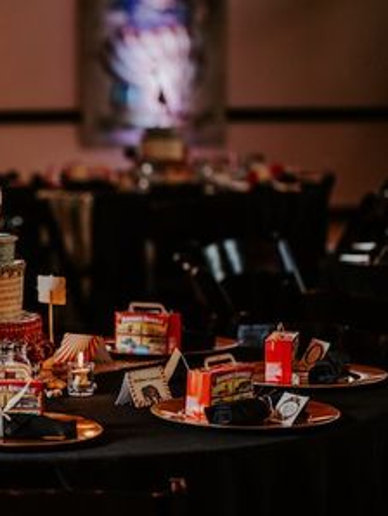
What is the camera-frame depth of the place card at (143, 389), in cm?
357.2
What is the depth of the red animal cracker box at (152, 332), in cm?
419.1
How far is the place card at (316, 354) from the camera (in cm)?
397.5
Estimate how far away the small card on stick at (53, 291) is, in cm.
410.2
